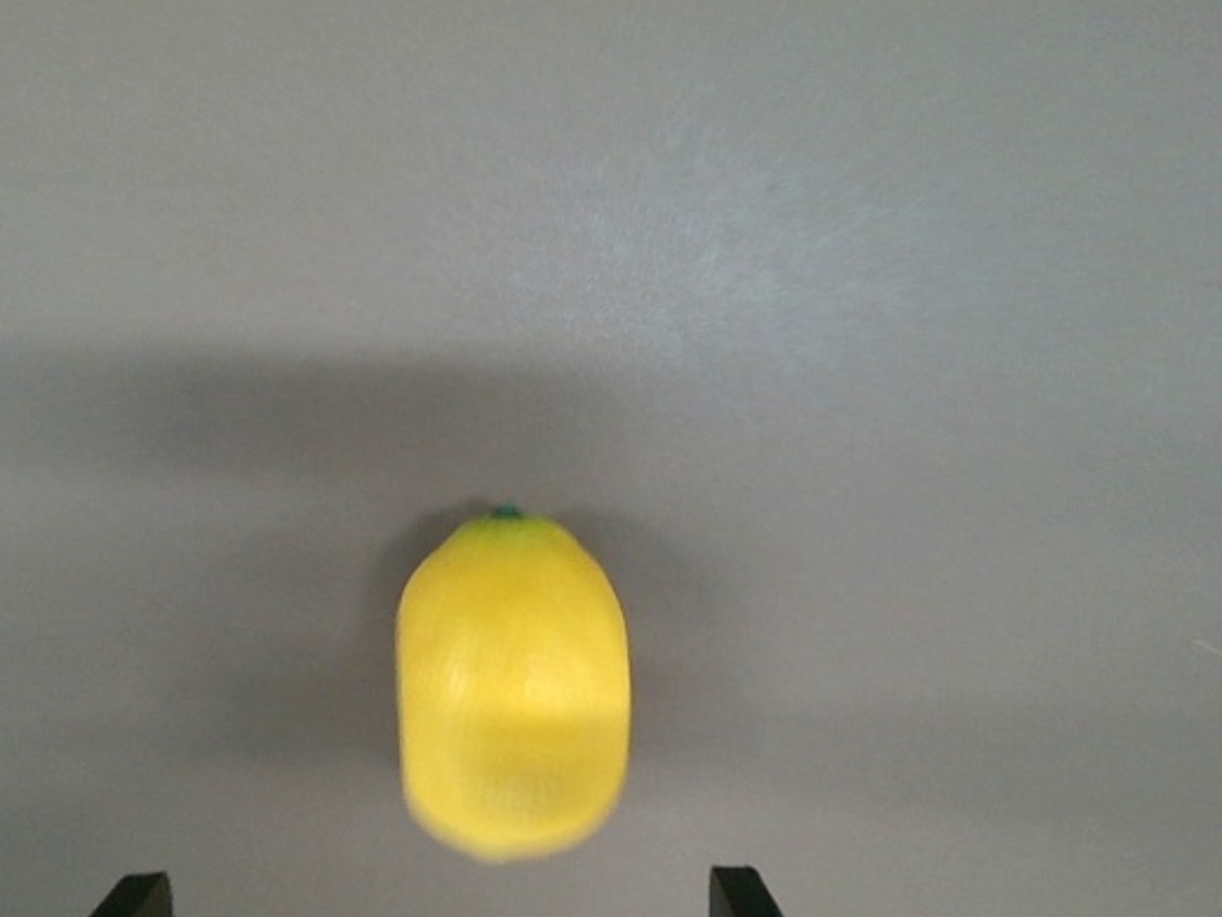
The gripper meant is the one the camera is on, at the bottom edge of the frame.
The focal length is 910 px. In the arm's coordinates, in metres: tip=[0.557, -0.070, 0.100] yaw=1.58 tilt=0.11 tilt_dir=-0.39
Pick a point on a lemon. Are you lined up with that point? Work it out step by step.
Lemon: at (513, 673)
Going straight down, the gripper lands at: (462, 764)
Error right in the picture ≈ 0.012 m
Error up in the picture ≈ 0.022 m
Picture right, in the arm's axes = (cos(yaw), sin(yaw)) = (cos(1.58), sin(1.58)) = (-0.009, 1.000)
Picture up, in the arm's axes = (-sin(yaw), cos(yaw)) = (-1.000, -0.009)
Move = error right × picture right + error up × picture up = 0.012 × (-0.009, 1.000) + 0.022 × (-1.000, -0.009) = (-0.022, 0.012) m
Goal = tip + move = (0.557, -0.070) + (-0.022, 0.012) = (0.535, -0.058) m
Distance to move = √((-0.022)² + 0.012²) = 0.025 m
Lined up (within 0.02 m)? 0.025 ≥ 0.02, so no
